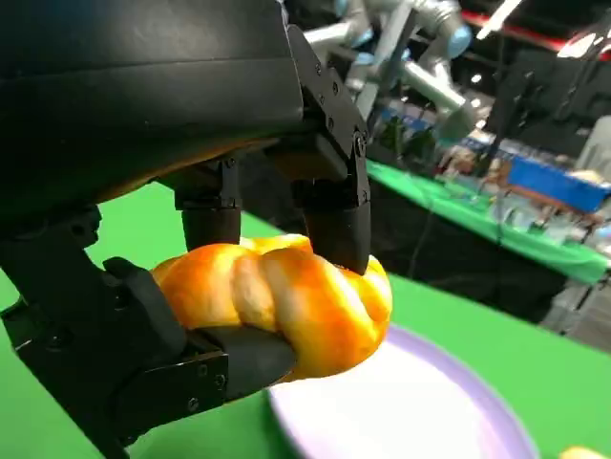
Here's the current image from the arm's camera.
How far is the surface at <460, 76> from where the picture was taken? about 4289 millimeters
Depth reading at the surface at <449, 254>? about 1004 millimeters
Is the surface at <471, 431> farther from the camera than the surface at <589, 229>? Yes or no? no
